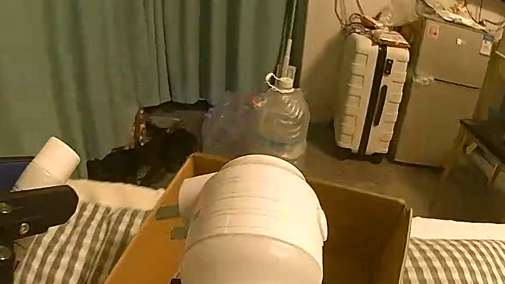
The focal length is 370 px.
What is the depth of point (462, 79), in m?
1.455
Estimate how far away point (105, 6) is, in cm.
128.8
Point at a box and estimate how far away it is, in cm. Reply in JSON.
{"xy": [364, 251], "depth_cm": 34.2}
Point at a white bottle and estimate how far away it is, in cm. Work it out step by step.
Position in the image: (281, 128)
Endpoints: (259, 115), (309, 121)
Apparent span = √((309 - 259)² + (121 - 115)²) = 50 px
True span ≈ 21.4 cm
Depth = focal length × true span / apparent span = 370 × 21.4 / 50 = 158.4 cm
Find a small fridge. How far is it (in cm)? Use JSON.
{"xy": [450, 55], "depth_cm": 139.7}
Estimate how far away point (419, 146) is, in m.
1.691
